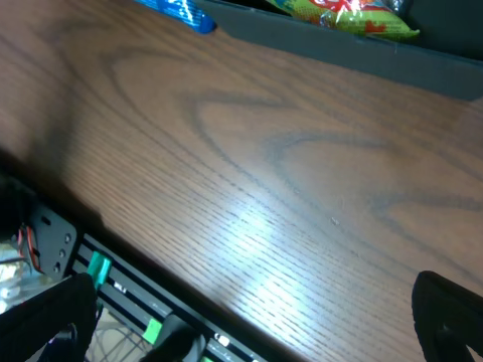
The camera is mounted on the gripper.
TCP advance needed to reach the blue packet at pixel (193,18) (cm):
24.8
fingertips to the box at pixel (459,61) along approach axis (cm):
11.2
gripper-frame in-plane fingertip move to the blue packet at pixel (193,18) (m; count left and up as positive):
0.051, 0.081
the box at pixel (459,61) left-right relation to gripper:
right
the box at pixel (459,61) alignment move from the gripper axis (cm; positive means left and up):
-11.1, 5.7
